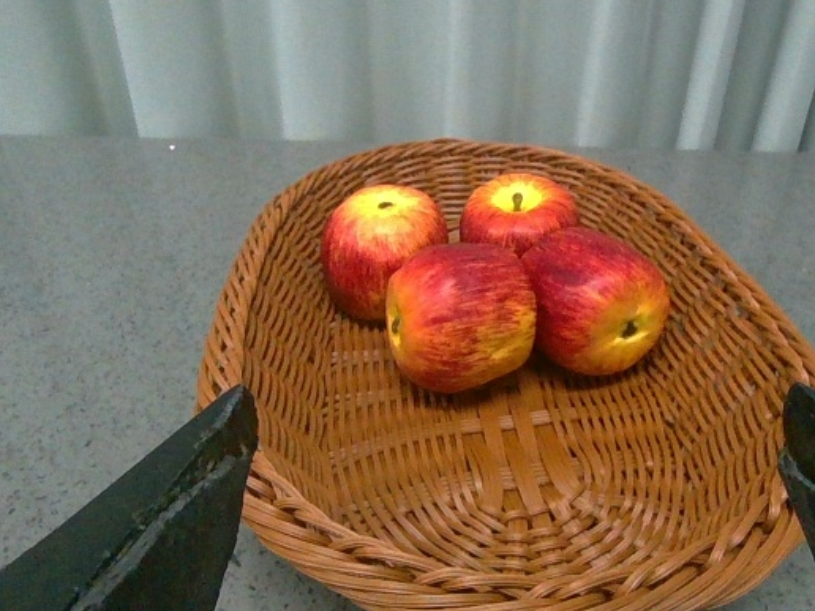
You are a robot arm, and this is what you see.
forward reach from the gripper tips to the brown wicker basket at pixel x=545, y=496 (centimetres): 9.3
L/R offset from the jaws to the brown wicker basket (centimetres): 2.8 to the right
